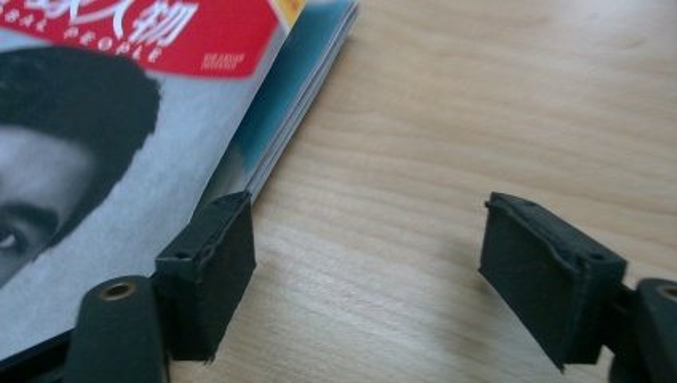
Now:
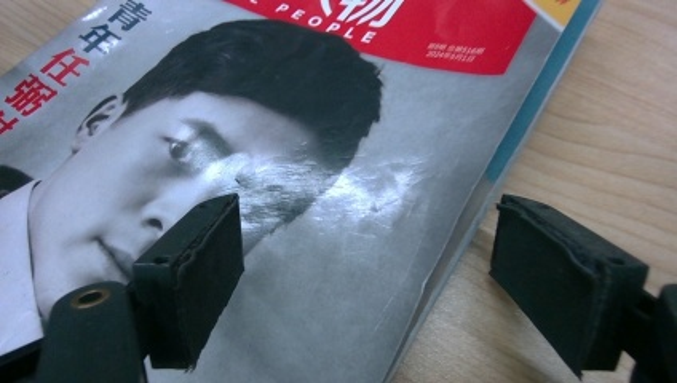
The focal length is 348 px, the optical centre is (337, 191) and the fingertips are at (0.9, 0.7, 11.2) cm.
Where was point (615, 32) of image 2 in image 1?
[380, 37]
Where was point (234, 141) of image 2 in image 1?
[3, 171]
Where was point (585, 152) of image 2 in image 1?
[351, 138]
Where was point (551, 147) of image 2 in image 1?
[323, 137]
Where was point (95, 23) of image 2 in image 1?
out of view
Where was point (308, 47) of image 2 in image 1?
[95, 70]
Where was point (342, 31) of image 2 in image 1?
[131, 51]
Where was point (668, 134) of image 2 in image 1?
[417, 115]
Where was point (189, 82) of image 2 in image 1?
out of view
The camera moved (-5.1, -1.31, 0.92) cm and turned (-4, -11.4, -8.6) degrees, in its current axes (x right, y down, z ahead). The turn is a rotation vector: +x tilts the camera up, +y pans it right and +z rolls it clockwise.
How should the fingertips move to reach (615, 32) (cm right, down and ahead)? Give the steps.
Same point in image 1: (380, 37)
Lens distortion: small
With the camera's turn undone = (380, 37) rotated by (4, 11.4, 8.6) degrees = (483, 12)
Parallax in x = 483 − 615 = -132 px
Pixels from centre = 483 − 337 = 146 px
Depth = (focal length × move right − pixels from centre × move ahead) ÷ parallax = (348 × (-5.1) − 146 × 0.92) ÷ (-132) = (-1774.8 − 134.32) ÷ (-132) = -1909.12 ÷ (-132) = 14.5 cm
Right of the camera = (x − centre x) × depth ÷ focal length = (615 − 337) × 14.5 ÷ 348 = 11.6 cm
Down from the camera = (y − centre y) × depth ÷ focal length = (32 − 191) × 14.5 ÷ 348 = -6.6 cm
Offset = (right, down, depth) − fingertips = (11.6, -6.6, 14.5) − (0.9, 0.7, 11.2) = (10.7, -7.3, 3.3) cm
Would closing now pinch that exact spot? no
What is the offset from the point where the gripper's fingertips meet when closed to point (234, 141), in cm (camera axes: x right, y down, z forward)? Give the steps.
Same point in image 1: (3, 171)
Lens distortion: small
With the camera's turn undone = (3, 171) rotated by (4, 11.4, 8.6) degrees = (120, 113)
Parallax in x = 120 − 234 = -114 px
Pixels from centre = 120 − 337 = -217 px
Depth = (focal length × move right − pixels from centre × move ahead) ÷ parallax = (348 × (-5.1) − (-217) × 0.92) ÷ (-114) = (-1774.8 − (-199.64)) ÷ (-114) = -1575.16 ÷ (-114) = 13.8 cm
Right of the camera = (x − centre x) × depth ÷ focal length = (234 − 337) × 13.8 ÷ 348 = -4.1 cm
Down from the camera = (y − centre y) × depth ÷ focal length = (141 − 191) × 13.8 ÷ 348 = -2.0 cm
Offset = (right, down, depth) − fingertips = (-4.1, -2.0, 13.8) − (0.9, 0.7, 11.2) = (-5.0, -2.7, 2.6) cm
Would closing now pinch that exact spot? no
